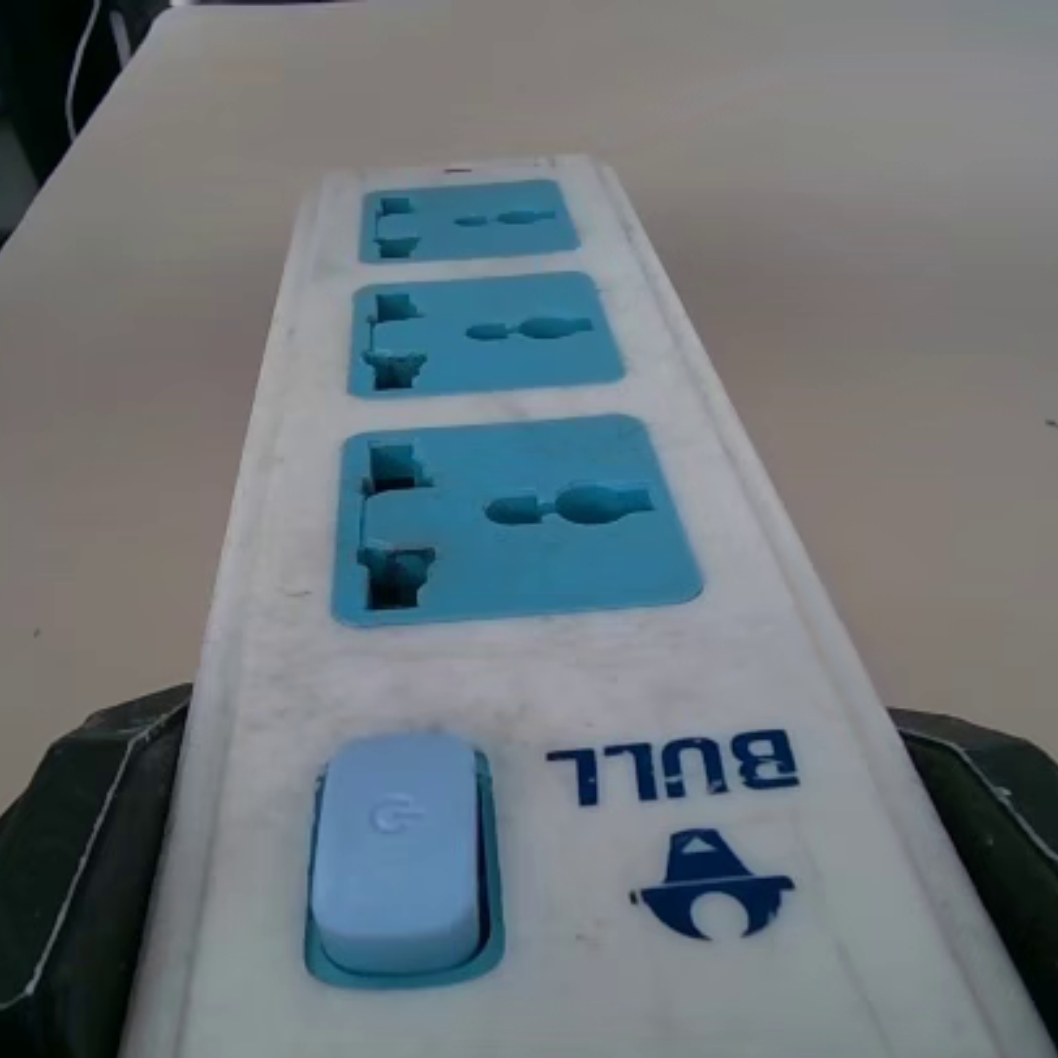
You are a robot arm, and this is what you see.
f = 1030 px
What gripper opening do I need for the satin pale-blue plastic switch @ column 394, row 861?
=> 0.4 inches
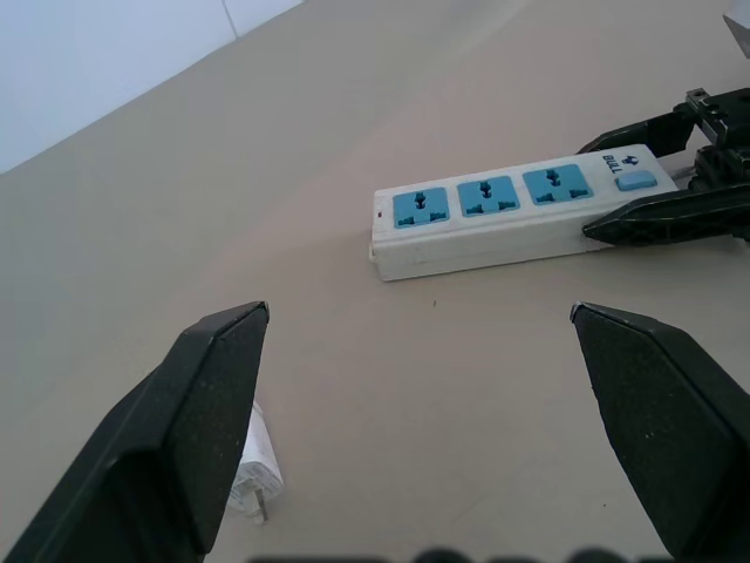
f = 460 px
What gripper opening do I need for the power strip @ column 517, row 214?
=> 2.3 inches
